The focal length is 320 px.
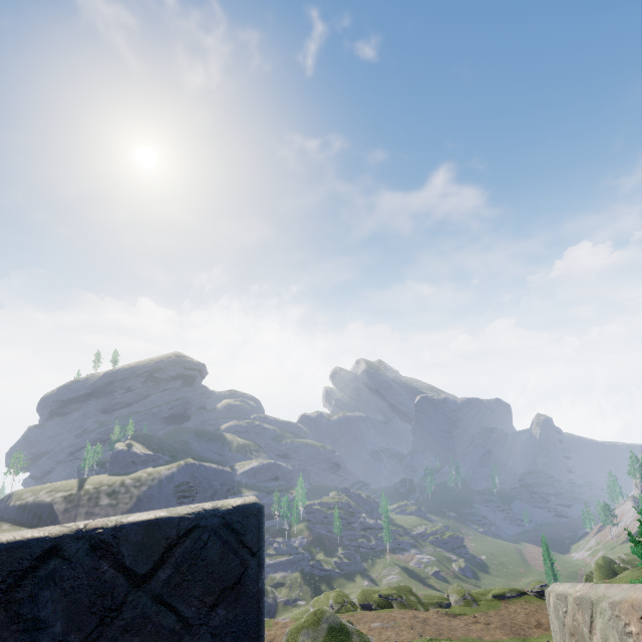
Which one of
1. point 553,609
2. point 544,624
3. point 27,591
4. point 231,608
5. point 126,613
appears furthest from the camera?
point 544,624

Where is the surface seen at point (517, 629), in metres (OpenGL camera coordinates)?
(28.10, -44.20, -46.00)

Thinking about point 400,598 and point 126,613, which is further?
point 400,598

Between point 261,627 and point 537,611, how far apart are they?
73.9 metres

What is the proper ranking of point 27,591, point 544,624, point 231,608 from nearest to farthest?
point 27,591 → point 231,608 → point 544,624

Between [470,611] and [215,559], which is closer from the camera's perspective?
[215,559]

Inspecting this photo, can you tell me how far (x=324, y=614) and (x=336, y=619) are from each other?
4.29 feet

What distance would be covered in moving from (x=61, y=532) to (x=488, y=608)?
72326mm

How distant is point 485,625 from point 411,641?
46.1ft

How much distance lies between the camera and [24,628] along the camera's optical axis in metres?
0.92

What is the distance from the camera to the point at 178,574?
3.59 ft

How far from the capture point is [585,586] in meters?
1.03

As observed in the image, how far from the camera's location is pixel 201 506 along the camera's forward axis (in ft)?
3.95

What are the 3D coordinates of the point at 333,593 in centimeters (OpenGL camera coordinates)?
(202, -4393, -5178)

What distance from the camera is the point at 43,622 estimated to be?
0.94 meters

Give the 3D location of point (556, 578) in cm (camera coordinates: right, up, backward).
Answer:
(5808, -6352, -7925)

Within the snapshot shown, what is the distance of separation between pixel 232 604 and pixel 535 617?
72.6 metres

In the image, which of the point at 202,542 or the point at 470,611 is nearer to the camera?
the point at 202,542

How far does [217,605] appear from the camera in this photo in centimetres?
112

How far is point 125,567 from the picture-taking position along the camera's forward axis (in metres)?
1.05

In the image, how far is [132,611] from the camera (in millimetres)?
1025

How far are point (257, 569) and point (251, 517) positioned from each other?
0.18m

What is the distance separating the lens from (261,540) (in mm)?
1246
